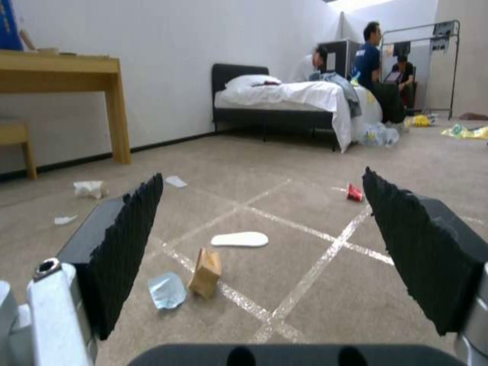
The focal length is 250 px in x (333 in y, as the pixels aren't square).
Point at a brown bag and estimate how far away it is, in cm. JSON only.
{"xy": [206, 272], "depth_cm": 83.2}
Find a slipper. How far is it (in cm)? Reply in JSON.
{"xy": [239, 239], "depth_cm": 117.3}
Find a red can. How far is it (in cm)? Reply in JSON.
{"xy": [355, 192], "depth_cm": 152.0}
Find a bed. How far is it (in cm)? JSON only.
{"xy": [284, 99], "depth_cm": 295.7}
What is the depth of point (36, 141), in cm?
229.1
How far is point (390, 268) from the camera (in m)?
0.946
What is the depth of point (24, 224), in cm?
139.4
